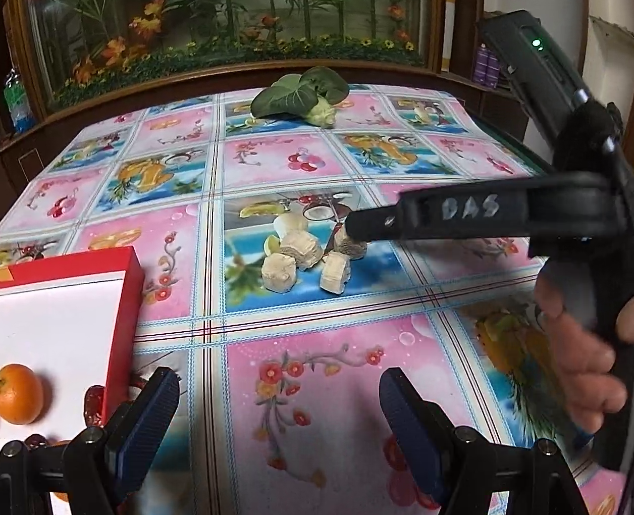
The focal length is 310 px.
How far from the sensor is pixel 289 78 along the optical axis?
0.407m

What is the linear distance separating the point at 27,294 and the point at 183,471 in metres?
0.187

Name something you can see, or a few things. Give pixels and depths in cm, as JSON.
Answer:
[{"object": "red tray", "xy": [121, 319], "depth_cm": 13.9}, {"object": "leafy green vegetable", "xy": [303, 95], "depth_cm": 38.1}]

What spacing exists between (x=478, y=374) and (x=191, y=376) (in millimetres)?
158

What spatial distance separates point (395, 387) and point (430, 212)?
0.061m

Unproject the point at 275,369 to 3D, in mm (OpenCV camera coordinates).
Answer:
(-20, 56, 150)

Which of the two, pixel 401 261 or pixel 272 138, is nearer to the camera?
pixel 401 261

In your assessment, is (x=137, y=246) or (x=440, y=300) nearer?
(x=440, y=300)

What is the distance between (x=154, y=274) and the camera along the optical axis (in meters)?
0.195

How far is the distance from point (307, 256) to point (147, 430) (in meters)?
0.135

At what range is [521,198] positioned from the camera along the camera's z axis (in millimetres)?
79

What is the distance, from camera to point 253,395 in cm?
13.8

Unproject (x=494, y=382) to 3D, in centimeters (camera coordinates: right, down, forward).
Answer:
(10.3, 6.7, 14.6)

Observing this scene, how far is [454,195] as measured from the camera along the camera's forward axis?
0.095 metres

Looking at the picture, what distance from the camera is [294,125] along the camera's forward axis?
1.341 ft

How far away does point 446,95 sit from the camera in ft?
1.777

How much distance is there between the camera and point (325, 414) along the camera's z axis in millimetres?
133

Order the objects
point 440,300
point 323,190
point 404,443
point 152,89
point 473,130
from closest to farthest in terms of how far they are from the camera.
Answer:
point 404,443, point 440,300, point 323,190, point 473,130, point 152,89
